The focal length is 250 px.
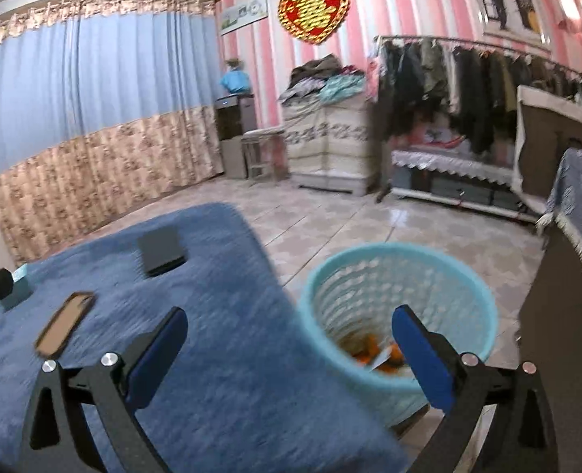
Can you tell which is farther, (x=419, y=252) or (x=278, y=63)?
(x=278, y=63)

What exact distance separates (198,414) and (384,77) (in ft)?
6.359

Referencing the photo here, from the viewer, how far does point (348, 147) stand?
187.0 cm

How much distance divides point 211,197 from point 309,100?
1325 millimetres

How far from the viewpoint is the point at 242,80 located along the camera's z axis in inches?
97.75

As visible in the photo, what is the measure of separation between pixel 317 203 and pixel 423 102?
114.3cm

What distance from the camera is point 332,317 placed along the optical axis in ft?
1.238

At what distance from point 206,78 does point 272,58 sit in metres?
0.883

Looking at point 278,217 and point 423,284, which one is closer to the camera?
point 423,284

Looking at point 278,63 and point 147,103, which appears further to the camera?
point 278,63

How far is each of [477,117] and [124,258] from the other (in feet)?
6.265

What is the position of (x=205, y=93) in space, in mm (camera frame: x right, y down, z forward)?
(-1049, -1767, 2591)

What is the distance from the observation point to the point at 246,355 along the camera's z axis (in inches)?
8.87

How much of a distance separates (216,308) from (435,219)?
1.663 metres

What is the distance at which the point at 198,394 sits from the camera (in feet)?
0.624

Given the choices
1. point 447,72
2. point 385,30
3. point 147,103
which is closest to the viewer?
point 447,72

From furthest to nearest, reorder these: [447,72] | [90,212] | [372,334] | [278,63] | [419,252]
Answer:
[278,63], [90,212], [447,72], [372,334], [419,252]

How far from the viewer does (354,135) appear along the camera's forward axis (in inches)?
70.91

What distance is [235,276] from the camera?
1.142ft

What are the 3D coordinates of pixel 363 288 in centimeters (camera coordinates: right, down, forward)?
(11.8, 8.5, 39.2)

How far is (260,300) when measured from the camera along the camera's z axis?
30.4cm

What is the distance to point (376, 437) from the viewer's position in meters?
0.144

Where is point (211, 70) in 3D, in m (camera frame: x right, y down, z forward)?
(-1.009, -2.099, 2.537)
